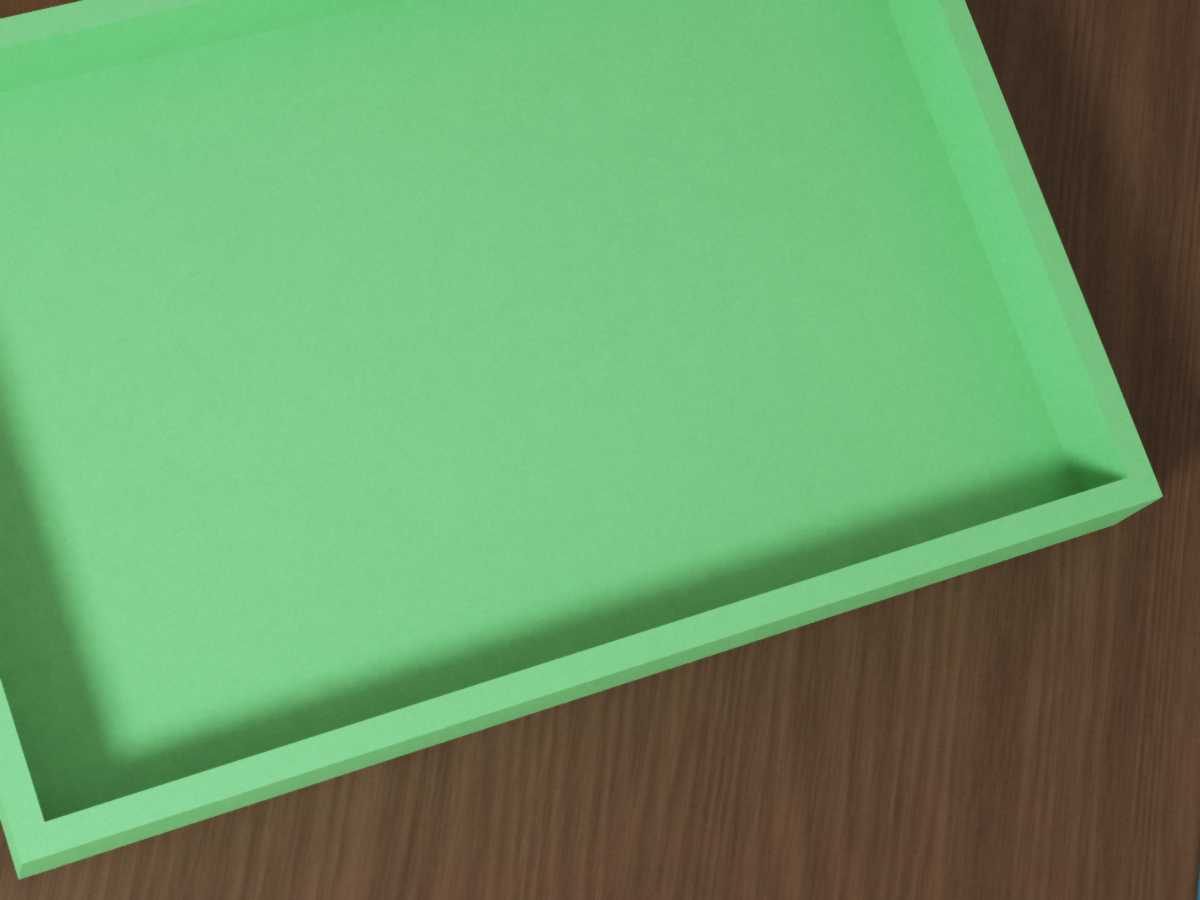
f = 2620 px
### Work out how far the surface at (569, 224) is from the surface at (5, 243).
0.142 m

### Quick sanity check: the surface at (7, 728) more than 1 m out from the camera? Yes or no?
No

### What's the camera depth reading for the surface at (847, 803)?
0.656 m

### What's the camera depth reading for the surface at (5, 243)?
0.640 m

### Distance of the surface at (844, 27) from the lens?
0.711 m

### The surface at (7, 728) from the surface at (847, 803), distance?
0.209 m

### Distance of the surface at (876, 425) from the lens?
0.681 m

